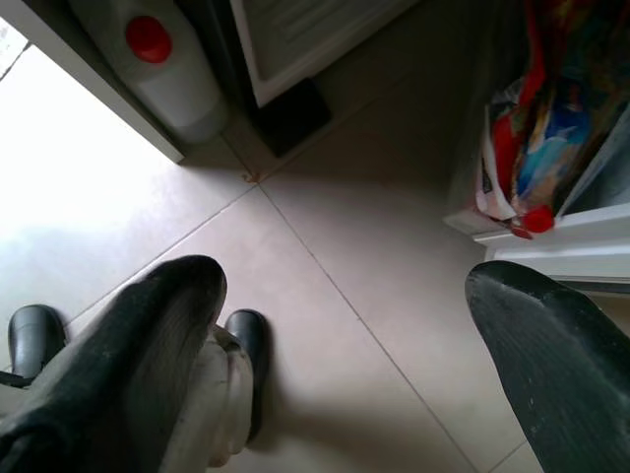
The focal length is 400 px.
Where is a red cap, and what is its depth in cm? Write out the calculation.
Position in the image: (161, 59)
Endpoints: (132, 50), (164, 29)
Size in the image = sqrt((164 - 132)^2 + (50 - 29)^2) = 38 px
Physical size: about 4.2 cm
Depth = focal length * physical size / size in the image = 400 * 4.2 / 38 = 44.2 cm
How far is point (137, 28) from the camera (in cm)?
41.7
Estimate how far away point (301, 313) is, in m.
0.645
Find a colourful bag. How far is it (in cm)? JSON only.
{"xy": [562, 109], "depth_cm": 36.1}
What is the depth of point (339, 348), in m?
0.641
